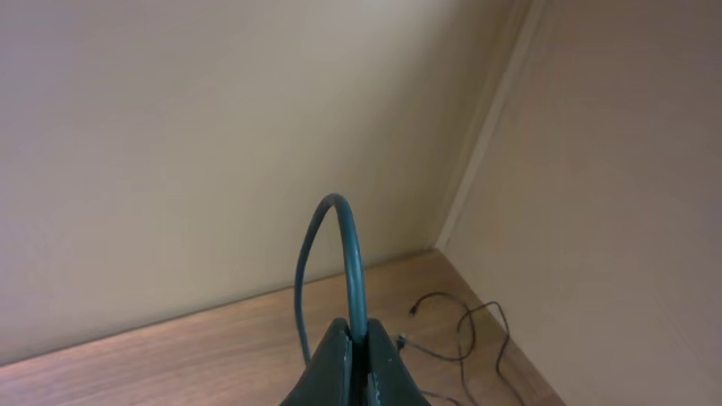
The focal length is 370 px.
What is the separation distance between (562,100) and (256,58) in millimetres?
476

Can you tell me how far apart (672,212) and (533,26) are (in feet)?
1.174

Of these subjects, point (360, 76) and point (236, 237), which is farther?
point (236, 237)

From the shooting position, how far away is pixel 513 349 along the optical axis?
0.742 m

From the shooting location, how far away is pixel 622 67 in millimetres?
502

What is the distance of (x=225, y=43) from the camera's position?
441mm

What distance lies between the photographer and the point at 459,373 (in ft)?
2.254

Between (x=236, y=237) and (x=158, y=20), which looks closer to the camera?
(x=158, y=20)

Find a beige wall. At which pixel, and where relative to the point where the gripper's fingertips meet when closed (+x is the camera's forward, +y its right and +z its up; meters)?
(170,148), offset (0.401, -0.253, 0.108)

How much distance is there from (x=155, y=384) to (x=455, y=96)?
0.712 metres

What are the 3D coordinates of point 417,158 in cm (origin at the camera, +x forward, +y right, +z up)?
(71.9, 11.9, 8.6)

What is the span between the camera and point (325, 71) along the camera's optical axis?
0.522 m

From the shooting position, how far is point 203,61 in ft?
1.454

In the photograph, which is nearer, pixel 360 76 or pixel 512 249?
pixel 360 76

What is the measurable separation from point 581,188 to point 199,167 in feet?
1.938

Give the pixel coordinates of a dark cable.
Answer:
(352, 259)

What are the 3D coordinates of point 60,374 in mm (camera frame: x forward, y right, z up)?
(589, -483, -281)

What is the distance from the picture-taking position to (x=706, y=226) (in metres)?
0.446

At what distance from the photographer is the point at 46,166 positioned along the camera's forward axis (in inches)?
17.49
